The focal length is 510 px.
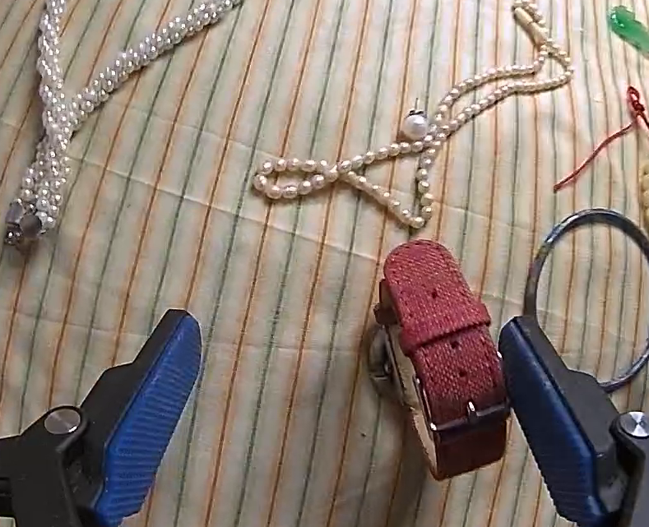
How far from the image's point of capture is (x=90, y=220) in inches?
5.86

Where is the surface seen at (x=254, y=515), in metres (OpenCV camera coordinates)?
(-0.022, 0.080, 0.145)

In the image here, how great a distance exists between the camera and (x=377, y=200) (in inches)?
6.50

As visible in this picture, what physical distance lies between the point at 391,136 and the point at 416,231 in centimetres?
3.4

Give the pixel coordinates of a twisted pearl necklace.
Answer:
[145,33]

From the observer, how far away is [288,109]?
0.542 feet

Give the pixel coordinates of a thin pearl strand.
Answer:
(425, 149)

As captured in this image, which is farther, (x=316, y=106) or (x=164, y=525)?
(x=316, y=106)

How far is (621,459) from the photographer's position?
0.07 meters

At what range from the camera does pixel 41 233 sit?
0.450ft

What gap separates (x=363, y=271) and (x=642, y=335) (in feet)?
0.39

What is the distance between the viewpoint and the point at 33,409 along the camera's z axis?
0.14 meters

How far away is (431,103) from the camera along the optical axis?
0.17 metres

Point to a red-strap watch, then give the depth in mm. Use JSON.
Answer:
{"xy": [444, 353], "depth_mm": 111}

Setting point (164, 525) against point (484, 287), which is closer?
point (164, 525)

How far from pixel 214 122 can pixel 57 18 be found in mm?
74

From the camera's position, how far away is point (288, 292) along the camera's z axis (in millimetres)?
156

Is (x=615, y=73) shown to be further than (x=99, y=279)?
Yes

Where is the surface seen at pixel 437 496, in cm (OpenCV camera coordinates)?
(3.6, 7.9, 15.4)

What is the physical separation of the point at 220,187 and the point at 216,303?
37 millimetres
